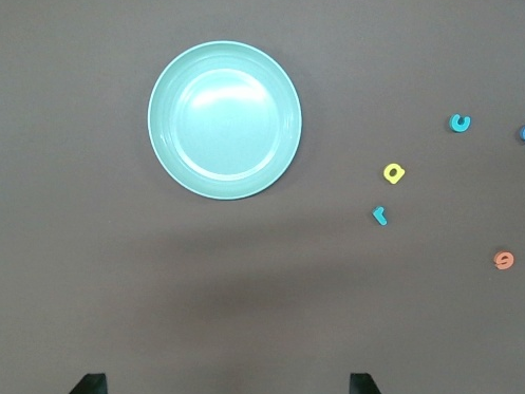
In the plane normal to the approach direction, the tool must move to align with the green plate at column 225, row 112 by 3.0 cm left and 18.0 cm up.
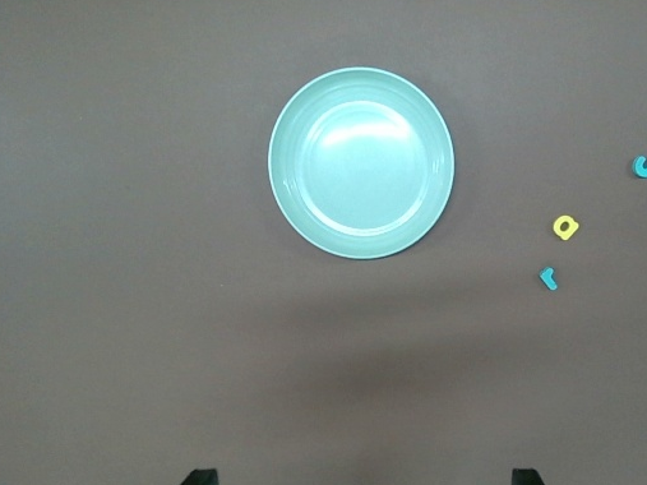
In the plane normal to the approach direction, the tool must move to align with the green plate at column 361, row 149 by 3.0 cm left and 18.4 cm up.
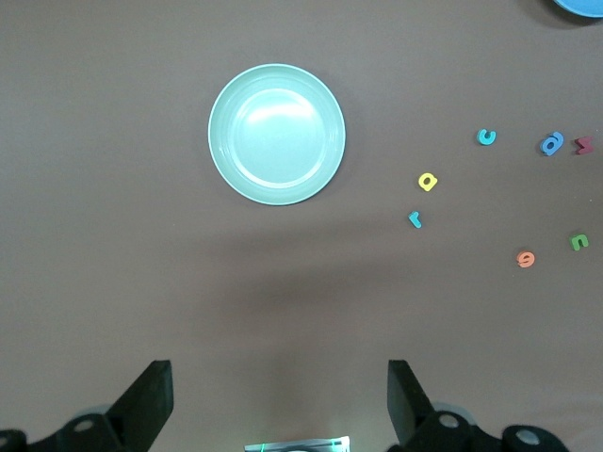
In the plane normal to the approach direction, the tool must move to align with the green plate at column 277, row 127 by 3.0 cm left and 18.0 cm up.
